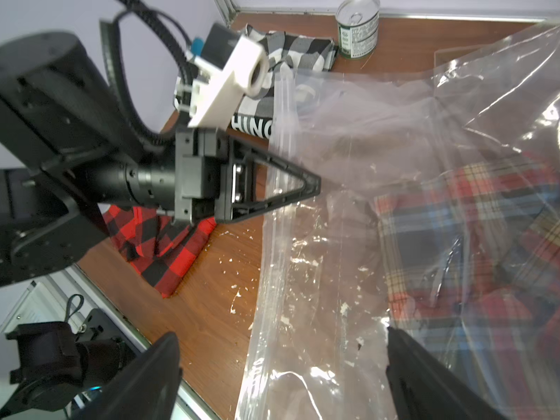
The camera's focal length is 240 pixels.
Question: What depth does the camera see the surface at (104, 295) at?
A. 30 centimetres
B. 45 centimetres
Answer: B. 45 centimetres

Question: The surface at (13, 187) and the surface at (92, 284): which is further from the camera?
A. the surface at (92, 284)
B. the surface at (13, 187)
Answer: A. the surface at (92, 284)

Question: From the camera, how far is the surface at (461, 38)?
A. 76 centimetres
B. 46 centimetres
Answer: B. 46 centimetres

